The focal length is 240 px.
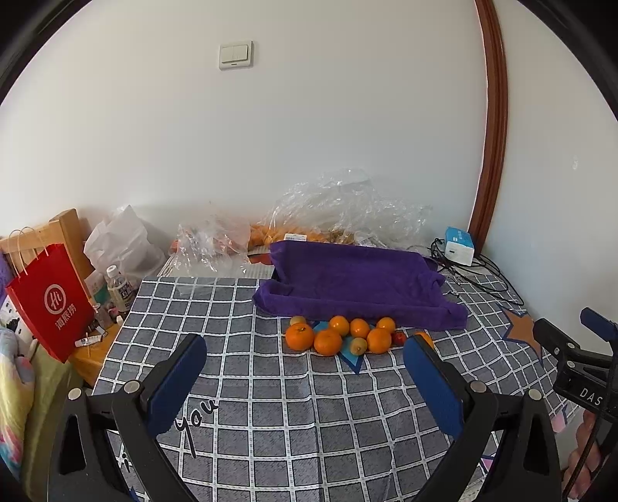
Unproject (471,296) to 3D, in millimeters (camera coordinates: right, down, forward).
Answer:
(379, 67, 445)

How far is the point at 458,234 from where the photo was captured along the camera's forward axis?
1.993ft

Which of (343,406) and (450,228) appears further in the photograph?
(450,228)

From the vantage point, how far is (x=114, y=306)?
0.51 metres

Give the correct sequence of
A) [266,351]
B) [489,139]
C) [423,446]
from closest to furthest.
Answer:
[423,446] → [266,351] → [489,139]

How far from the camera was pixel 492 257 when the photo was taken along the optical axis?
2.062ft

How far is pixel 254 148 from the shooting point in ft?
1.82

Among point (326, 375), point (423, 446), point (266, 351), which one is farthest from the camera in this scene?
point (266, 351)

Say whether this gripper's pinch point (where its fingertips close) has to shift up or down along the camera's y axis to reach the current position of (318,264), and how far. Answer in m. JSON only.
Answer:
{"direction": "up", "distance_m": 0.042}

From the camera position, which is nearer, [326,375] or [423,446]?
[423,446]

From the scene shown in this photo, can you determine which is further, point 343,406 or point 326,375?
point 326,375

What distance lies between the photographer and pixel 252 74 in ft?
1.47

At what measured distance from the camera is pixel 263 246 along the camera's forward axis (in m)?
0.60

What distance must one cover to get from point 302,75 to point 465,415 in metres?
0.68

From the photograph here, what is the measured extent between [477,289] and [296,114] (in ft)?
2.08

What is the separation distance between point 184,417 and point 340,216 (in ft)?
1.85

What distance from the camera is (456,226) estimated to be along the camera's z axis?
70.1 cm

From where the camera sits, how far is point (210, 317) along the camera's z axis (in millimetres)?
379

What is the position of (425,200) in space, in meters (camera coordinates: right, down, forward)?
(0.373, -0.208, 0.651)

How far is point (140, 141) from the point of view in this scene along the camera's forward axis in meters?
0.50

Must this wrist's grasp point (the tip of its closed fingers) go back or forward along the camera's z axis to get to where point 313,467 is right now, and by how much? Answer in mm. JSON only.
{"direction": "forward", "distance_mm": 57}

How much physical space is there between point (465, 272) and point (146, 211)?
0.95m

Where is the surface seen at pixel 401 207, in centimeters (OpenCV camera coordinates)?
(24.9, -15.7, 56.9)

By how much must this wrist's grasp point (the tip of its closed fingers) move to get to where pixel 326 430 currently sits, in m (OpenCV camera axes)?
(0.025, 0.155, 0.100)

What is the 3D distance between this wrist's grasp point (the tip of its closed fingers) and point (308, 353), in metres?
0.22

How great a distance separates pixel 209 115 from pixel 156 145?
0.18 meters

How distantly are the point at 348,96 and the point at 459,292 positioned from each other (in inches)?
21.88
